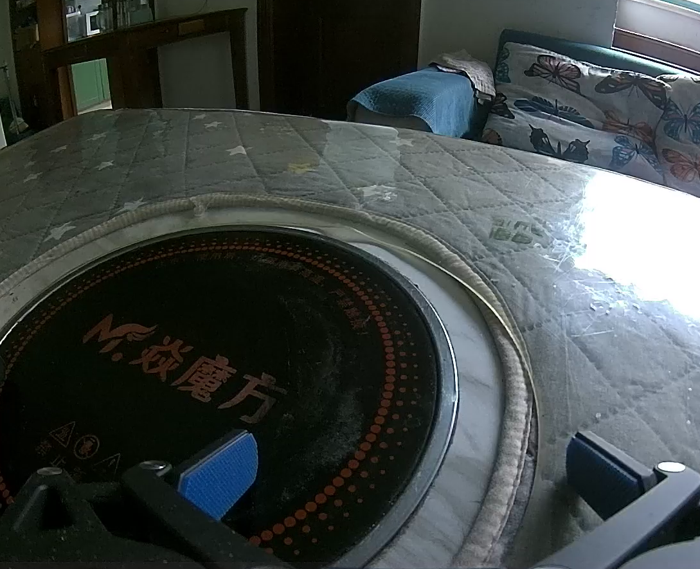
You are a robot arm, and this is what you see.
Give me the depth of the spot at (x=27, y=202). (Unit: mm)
about 372 millimeters

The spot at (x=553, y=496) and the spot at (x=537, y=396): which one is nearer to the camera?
the spot at (x=553, y=496)

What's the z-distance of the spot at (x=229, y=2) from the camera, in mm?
about 2175 millimeters

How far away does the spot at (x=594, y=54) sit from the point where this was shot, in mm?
about 1456 millimeters

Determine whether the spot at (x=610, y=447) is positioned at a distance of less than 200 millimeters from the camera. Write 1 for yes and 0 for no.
1

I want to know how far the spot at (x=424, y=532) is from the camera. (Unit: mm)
about 138 millimeters

